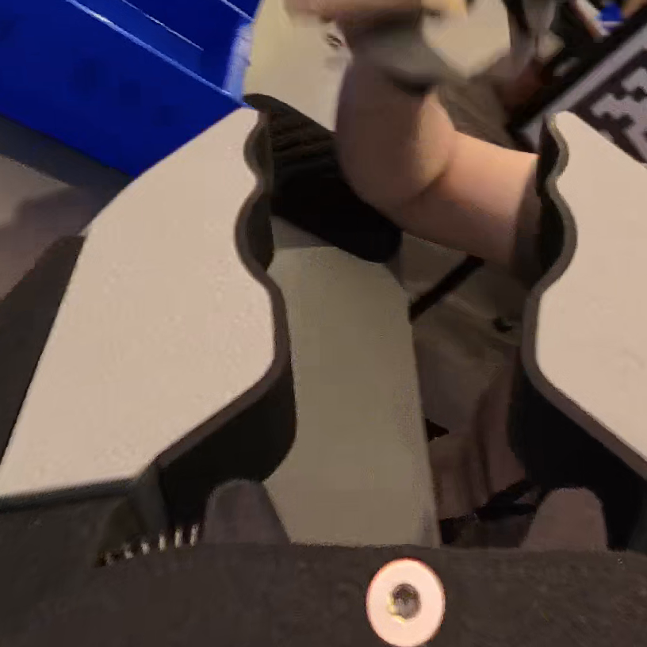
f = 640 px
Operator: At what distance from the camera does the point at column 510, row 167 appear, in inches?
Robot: That's 20.0 inches.
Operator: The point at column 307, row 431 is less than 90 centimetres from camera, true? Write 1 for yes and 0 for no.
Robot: 1
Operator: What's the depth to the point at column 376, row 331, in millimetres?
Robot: Estimated at 512 millimetres.
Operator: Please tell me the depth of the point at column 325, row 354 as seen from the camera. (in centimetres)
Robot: Approximately 46.6 centimetres.
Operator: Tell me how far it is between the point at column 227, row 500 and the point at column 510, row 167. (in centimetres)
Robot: Close to 49.4 centimetres.
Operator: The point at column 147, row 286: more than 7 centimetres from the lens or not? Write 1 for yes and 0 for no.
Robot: 1
